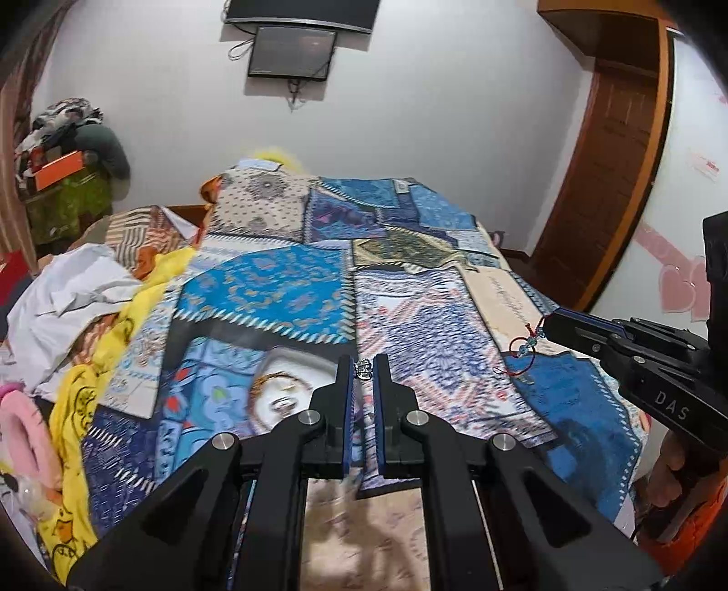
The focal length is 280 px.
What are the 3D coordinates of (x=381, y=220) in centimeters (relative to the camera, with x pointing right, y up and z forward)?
(4.6, 19.7, 74.2)

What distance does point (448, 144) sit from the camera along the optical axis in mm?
1463

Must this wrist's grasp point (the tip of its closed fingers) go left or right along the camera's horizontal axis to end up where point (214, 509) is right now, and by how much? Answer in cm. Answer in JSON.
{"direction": "left", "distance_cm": 3.3}

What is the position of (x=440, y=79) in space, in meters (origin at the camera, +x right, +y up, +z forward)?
(0.421, 1.194, 1.186)

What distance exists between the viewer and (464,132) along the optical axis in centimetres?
142.3

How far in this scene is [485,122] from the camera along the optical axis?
1392 mm

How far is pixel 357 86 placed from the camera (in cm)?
115.3

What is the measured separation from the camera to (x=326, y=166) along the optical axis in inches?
55.56

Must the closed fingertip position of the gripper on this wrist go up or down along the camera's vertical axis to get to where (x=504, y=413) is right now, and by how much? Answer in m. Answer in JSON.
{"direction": "down", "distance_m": 0.072}

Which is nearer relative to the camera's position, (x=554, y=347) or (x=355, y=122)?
(x=554, y=347)

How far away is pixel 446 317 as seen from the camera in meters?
0.319

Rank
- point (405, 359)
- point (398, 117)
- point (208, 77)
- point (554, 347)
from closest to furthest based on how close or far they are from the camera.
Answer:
point (405, 359), point (554, 347), point (208, 77), point (398, 117)

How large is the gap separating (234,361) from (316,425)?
0.216 m

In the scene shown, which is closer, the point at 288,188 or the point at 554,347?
the point at 554,347

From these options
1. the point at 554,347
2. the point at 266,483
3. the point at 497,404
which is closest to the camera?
the point at 266,483

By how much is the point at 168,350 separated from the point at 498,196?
2065 millimetres

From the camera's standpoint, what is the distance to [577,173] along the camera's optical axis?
150.1 centimetres

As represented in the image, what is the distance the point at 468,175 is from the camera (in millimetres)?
1621

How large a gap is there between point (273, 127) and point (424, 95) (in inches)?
32.96

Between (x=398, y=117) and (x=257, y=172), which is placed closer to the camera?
(x=257, y=172)

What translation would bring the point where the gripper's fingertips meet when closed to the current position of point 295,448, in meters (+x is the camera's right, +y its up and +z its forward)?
(-0.018, -0.006, -0.066)

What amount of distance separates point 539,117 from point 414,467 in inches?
87.06

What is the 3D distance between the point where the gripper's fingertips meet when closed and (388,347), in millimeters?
190

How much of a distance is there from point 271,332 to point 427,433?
0.253 metres

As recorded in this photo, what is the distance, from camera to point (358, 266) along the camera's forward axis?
45.4cm

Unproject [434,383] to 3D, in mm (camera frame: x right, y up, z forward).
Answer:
(64, -82, 241)

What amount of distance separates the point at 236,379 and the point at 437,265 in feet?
1.205
